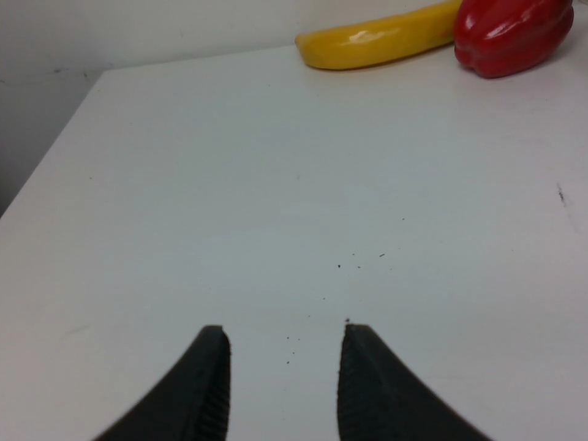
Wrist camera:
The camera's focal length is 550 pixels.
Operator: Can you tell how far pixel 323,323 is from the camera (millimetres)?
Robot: It's 289 millimetres away.
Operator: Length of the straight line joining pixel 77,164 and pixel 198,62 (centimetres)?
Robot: I get 17.2 centimetres.
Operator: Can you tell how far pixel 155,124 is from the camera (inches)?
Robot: Close to 18.6 inches.
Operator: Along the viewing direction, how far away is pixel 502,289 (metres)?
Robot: Roughly 0.289 metres.
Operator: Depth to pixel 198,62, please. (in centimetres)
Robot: 54.7 centimetres from the camera.
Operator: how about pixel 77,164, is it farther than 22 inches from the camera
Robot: No.
